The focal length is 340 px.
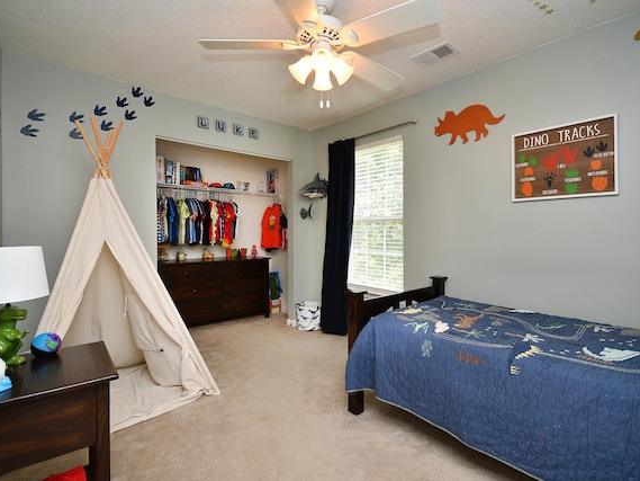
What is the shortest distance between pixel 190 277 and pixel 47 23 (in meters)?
2.67

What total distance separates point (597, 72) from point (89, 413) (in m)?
3.39

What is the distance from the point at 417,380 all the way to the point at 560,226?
1540 mm

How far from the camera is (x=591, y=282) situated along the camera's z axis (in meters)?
2.23

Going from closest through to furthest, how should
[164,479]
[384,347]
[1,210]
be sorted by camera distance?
[164,479] → [384,347] → [1,210]

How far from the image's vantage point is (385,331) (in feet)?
7.12

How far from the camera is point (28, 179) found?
2.84 m

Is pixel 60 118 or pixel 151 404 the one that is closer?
pixel 151 404

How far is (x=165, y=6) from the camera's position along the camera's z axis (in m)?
2.09

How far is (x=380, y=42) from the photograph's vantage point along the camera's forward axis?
2.38 m

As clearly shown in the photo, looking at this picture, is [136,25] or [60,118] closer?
[136,25]

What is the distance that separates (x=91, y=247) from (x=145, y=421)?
1.25 meters

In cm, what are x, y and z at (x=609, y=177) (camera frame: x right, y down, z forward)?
(192, -42, 215)

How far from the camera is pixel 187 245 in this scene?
4540 mm

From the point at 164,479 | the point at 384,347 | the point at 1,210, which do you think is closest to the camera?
the point at 164,479

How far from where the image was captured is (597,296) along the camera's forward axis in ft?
7.24

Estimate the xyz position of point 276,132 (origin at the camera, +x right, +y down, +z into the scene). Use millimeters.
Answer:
(-544, -1361, 4277)

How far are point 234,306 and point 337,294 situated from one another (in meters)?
1.47

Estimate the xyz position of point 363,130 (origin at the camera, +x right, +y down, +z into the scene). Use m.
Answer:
(0.51, -1.27, 3.86)

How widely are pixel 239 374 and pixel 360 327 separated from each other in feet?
4.07

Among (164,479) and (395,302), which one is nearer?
(164,479)

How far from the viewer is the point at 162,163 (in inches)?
161

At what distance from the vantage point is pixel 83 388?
1291 mm
